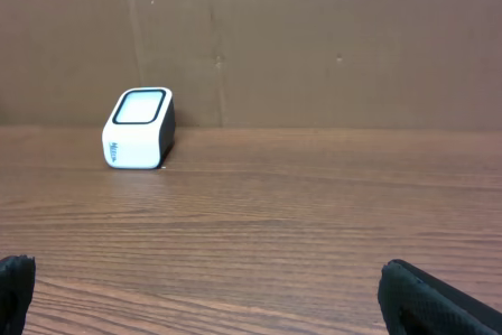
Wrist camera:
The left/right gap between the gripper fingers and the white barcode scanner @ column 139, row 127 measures 10.1 cm left.
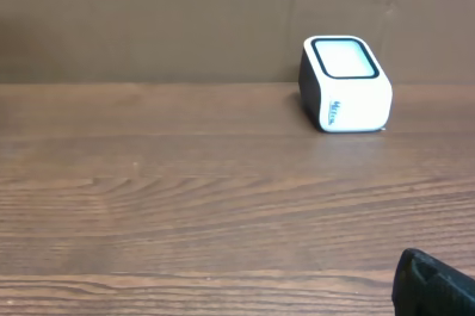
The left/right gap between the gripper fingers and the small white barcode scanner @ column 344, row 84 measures 19.2 cm right.
